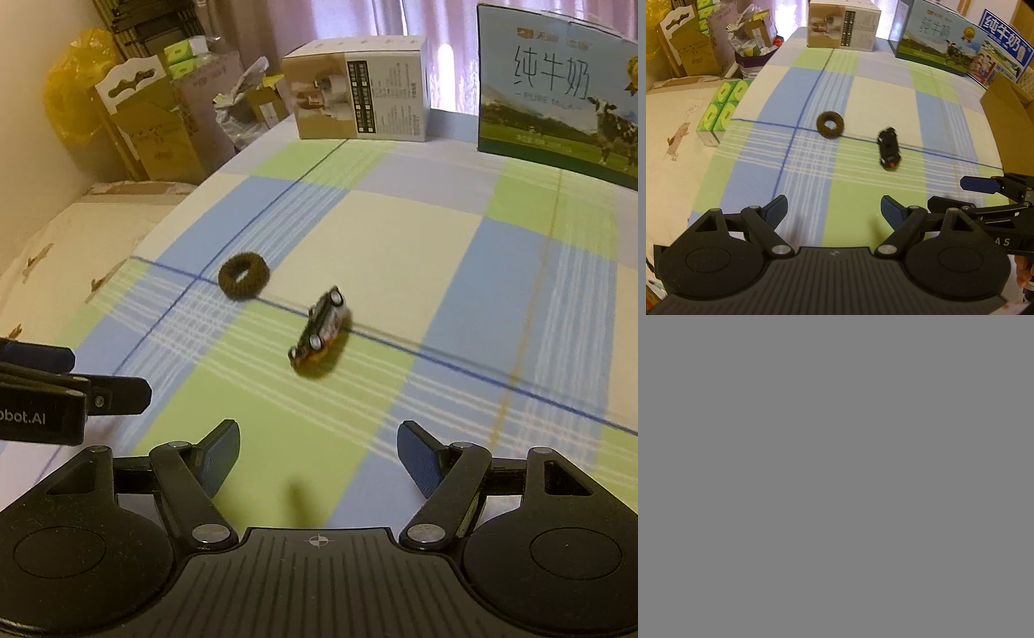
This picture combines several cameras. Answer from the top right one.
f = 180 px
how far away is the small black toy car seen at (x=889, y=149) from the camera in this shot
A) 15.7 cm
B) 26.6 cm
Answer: B
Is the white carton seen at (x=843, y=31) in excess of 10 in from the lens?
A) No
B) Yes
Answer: B
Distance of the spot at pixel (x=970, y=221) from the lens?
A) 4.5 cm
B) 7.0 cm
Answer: B
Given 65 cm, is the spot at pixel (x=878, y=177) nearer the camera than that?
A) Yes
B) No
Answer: A
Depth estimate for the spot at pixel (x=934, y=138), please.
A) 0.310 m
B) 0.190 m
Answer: A
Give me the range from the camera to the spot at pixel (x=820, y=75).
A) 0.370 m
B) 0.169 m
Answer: A
